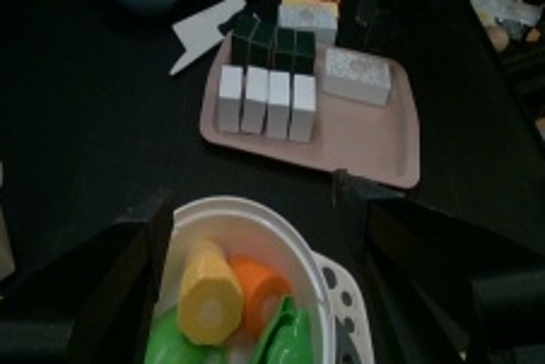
Input: To retreat from the pink tray at pixel (379, 145), should a gripper at the image's centre head right or left in the picture?
a. right b. left
Output: b
Input: Splitting the photo down the middle, which half would be safe to throw away if the part of the pink tray at pixel (379, 145) is needed, right or left?
a. right b. left
Output: b
